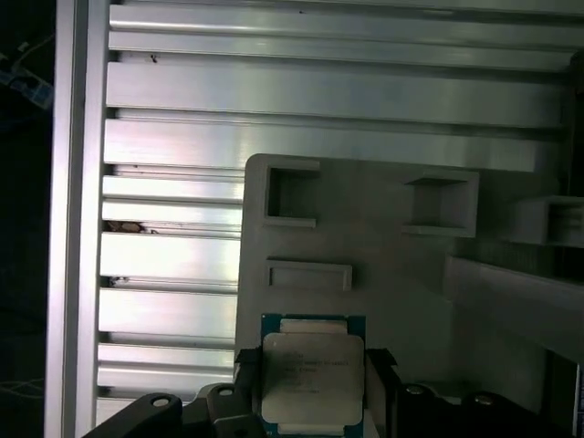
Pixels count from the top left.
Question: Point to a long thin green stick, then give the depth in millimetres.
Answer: I can't answer that: there isn't a long thin green stick in the photo.

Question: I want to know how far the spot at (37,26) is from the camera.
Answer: Close to 1037 mm.

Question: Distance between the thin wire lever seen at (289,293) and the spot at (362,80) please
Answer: I can't tell, because I don't see any thin wire lever.

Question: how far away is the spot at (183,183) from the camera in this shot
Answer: Around 252 mm.

